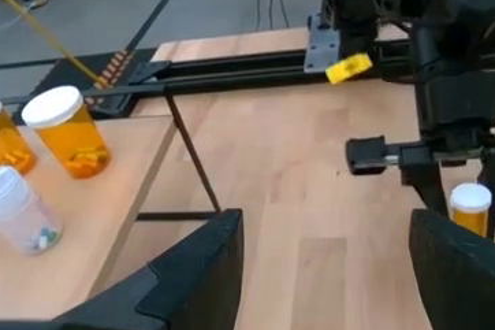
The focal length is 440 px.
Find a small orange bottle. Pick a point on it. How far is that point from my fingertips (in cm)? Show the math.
Where the fingertips would meet: pixel (326, 235), depth ~ 11.0 cm
Small orange bottle: pixel (55, 112), depth ~ 33.1 cm
Ahead = object depth - fingertip depth = 33.1 - 11.0 = 22.1 cm
Right of the fingertips ~ -18.3 cm
Down from the fingertips ~ -5.3 cm
Total distance = sqrt(ahead**2 + right**2 + down**2) = sqrt(22.1**2 + (-18.3)**2 + (-5.3)**2) = 29.2 cm
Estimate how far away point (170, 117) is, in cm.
41.3
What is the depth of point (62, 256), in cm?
31.0
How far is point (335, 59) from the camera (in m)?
0.663
